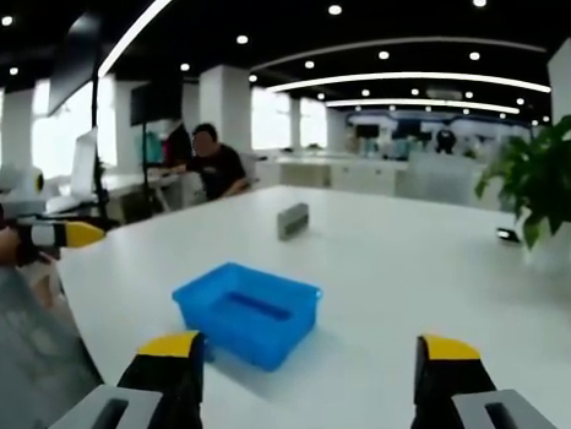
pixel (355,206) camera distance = 963 millimeters
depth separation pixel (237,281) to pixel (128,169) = 3292 millimeters
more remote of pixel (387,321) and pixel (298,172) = pixel (298,172)
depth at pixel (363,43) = 2991 millimeters
